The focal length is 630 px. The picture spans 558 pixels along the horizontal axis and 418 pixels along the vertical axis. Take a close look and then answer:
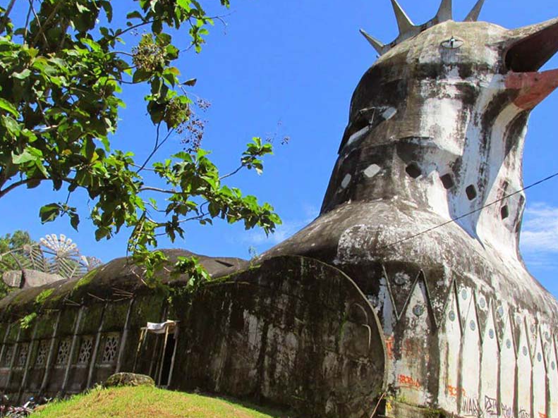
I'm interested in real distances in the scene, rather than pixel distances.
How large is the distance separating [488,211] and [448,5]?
6.28 metres

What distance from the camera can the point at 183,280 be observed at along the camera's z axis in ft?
50.3

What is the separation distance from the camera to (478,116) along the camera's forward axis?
14.8 m

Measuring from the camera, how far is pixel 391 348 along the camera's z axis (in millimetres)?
10678

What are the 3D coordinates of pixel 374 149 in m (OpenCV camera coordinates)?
(2.19, -1.38, 14.43)

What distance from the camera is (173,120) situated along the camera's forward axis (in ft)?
21.5

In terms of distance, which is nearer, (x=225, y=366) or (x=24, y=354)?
(x=225, y=366)

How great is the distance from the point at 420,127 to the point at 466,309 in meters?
4.72

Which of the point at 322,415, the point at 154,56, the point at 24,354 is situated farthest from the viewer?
the point at 24,354

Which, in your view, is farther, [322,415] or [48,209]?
[322,415]

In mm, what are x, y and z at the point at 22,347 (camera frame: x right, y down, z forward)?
(-8449, 4563, 20851)

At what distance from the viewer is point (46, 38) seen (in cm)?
676

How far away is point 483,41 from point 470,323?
7423mm

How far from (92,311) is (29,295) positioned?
17.8ft

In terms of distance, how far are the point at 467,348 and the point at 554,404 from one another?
324 cm

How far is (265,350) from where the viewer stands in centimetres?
1171

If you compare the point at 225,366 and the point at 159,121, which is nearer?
the point at 159,121

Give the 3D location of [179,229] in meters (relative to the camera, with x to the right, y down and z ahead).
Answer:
(-1.25, 0.26, 7.92)

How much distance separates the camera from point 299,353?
36.7ft

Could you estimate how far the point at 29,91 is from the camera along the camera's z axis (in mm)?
5531

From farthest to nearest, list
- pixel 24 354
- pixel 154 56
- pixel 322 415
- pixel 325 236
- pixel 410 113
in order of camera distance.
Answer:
pixel 24 354
pixel 410 113
pixel 325 236
pixel 322 415
pixel 154 56

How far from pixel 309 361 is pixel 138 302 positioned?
22.4ft

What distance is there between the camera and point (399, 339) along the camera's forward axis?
10.8 m
